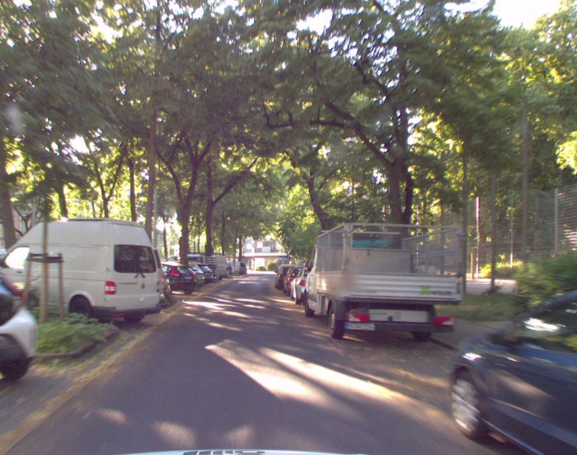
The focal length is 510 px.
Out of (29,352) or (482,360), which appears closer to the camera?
(482,360)

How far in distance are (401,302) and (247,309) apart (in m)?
7.99

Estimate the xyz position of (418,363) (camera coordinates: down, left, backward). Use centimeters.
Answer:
(210, -196, -824)

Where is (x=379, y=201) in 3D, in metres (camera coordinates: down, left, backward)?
(-1.14, -3.87, -24.09)

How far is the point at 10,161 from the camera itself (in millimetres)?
9291

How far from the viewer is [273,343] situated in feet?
31.0

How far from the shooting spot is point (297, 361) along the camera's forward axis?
25.5ft

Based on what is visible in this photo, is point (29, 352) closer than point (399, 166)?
Yes

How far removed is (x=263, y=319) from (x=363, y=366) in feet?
21.1

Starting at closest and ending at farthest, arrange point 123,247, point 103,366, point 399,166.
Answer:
point 103,366 < point 123,247 < point 399,166

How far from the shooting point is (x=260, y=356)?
8148mm

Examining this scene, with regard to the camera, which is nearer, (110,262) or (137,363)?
(137,363)

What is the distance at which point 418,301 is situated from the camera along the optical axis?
31.4ft

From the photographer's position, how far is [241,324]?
12.4m

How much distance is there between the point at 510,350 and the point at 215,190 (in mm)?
37307

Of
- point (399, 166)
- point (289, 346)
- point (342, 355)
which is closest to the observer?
point (342, 355)

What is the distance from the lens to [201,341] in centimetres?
948

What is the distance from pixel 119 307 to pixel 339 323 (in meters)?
4.73

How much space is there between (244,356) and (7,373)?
355cm

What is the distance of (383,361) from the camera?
8.22m

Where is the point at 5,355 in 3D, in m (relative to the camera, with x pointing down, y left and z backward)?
(1.43, 3.25, -5.36)

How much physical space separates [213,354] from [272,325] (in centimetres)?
417

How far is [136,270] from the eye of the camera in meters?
11.3
